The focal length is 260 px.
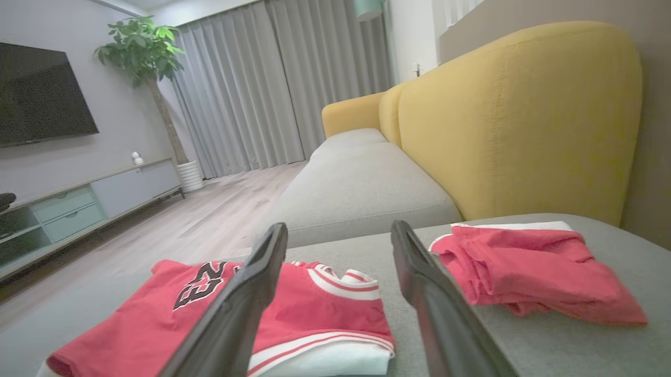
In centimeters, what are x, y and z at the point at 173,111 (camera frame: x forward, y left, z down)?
(363.4, 232.2, -139.3)

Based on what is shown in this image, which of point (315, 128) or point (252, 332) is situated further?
point (315, 128)

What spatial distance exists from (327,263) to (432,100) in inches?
27.73

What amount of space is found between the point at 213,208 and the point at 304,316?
241.1 cm

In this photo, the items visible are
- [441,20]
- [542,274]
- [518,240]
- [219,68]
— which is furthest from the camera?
[219,68]

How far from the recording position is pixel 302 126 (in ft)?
12.751

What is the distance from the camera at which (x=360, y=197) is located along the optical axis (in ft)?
2.400

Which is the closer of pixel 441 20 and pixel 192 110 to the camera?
pixel 441 20

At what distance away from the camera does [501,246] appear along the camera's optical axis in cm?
29.3

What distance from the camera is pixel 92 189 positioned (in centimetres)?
202.2

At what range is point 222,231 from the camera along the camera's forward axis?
69.80 inches

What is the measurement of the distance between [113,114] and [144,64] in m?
0.681

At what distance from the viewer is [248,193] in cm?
264.8

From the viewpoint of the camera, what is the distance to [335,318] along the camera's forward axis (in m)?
0.250

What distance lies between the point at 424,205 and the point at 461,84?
30.2 centimetres

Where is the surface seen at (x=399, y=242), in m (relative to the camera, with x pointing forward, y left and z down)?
(0.097, -0.024, 0.013)

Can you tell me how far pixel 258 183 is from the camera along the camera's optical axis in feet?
10.081

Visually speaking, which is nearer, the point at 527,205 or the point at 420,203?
the point at 527,205

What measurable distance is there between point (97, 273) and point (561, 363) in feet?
7.028

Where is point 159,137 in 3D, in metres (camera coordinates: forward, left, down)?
(3.311, 2.294, -0.934)

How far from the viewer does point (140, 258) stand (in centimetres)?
160.5

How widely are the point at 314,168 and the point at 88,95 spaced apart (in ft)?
9.123

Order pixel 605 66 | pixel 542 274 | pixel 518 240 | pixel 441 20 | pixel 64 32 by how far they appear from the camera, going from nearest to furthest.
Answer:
pixel 542 274, pixel 518 240, pixel 605 66, pixel 441 20, pixel 64 32
